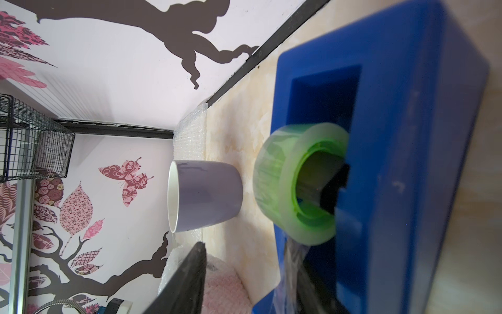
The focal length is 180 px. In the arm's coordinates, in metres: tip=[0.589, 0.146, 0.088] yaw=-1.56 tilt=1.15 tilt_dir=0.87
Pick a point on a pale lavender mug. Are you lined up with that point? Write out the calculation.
Pale lavender mug: at (204, 184)
Spot straight below the gripper: (253, 250)
Error right in the picture ~ -0.126 m
Error up in the picture ~ 0.034 m
Picture right, in the arm's axes = (cos(yaw), sin(yaw)) = (cos(-1.56), sin(-1.56)) = (0.011, -1.000)
Picture up, in the arm's axes = (-sin(yaw), cos(yaw)) = (1.000, 0.011)
Move = error right * picture right + error up * picture up = -0.126 * (0.011, -1.000) + 0.034 * (1.000, 0.011) = (0.033, 0.126) m
New position = tip + move = (0.589, 0.146) + (0.033, 0.126) = (0.622, 0.272) m
Distance to move = sqrt(0.033**2 + 0.126**2) = 0.130 m
Lined up (within 0.02 m)? 0.130 >= 0.02, so no
